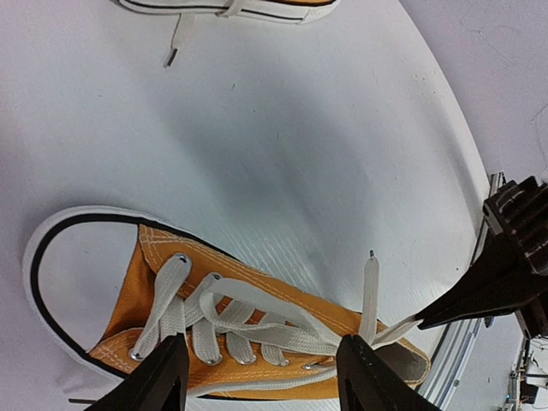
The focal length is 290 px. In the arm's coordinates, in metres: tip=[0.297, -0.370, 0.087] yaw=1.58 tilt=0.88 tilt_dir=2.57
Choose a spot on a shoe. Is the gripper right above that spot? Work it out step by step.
Shoe: at (118, 280)
Where the gripper would land: (231, 333)
Offset right in the image ≈ -0.047 m
Offset up in the image ≈ 0.022 m
Image right, in the arm's axes = (cos(yaw), sin(yaw)) = (cos(1.58), sin(1.58)) = (-0.009, 1.000)
Image up, in the arm's axes = (-sin(yaw), cos(yaw)) = (-1.000, -0.009)
Move = offset right × image right + offset up × image up = -0.047 × (-0.009, 1.000) + 0.022 × (-1.000, -0.009) = (-0.022, -0.047) m
Goal = tip + move = (0.297, -0.370) + (-0.022, -0.047) = (0.275, -0.417) m
Length of the move = √((-0.022)² + (-0.047)²) = 0.052 m
Lined up (within 0.02 m)? 0.052 ≥ 0.02, so no
